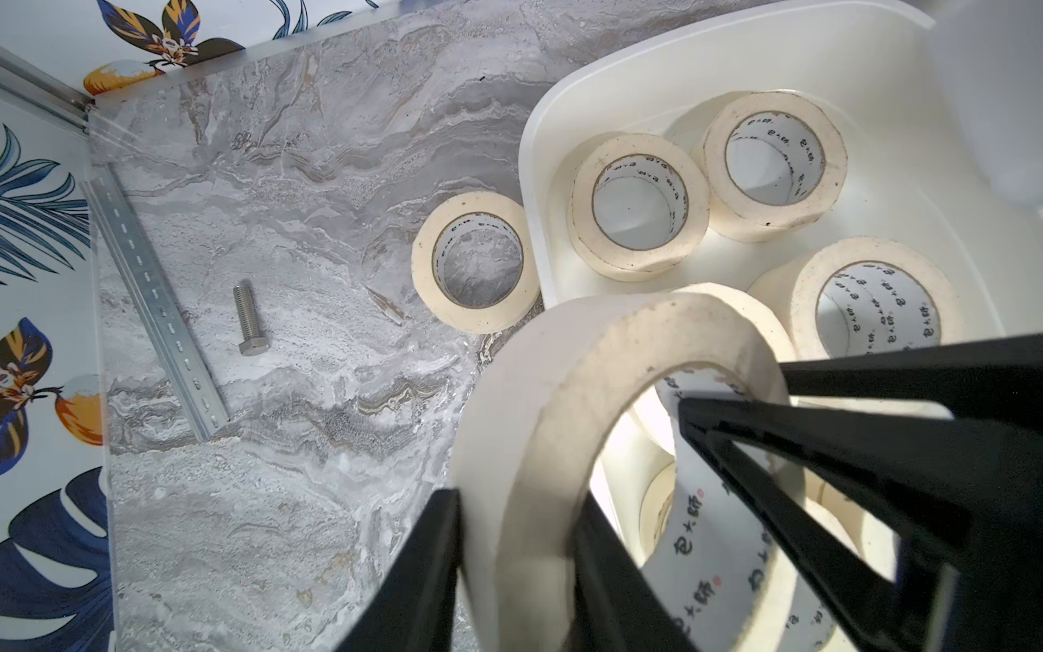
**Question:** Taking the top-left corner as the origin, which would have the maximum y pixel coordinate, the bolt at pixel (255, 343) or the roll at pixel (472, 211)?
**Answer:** the bolt

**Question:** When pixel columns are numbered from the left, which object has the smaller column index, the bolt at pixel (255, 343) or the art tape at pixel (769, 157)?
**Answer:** the bolt

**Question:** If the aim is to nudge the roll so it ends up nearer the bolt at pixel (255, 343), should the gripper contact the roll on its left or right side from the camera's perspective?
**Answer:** right

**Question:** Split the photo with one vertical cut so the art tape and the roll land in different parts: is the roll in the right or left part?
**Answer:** left

